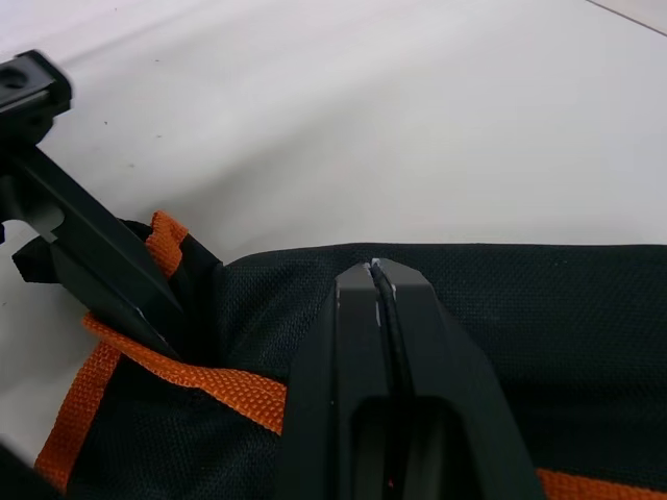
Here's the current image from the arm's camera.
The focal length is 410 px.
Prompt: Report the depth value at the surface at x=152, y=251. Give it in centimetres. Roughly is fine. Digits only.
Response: 12

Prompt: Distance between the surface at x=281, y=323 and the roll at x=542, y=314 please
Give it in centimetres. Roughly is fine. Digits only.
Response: 7

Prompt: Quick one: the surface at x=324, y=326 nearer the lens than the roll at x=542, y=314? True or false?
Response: true

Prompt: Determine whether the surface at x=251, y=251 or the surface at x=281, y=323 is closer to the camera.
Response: surface at x=281, y=323

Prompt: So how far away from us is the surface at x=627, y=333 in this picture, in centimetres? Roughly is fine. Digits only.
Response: 10

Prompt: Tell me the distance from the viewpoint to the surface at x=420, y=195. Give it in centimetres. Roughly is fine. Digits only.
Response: 14

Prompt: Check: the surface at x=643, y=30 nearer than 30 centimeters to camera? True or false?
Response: true

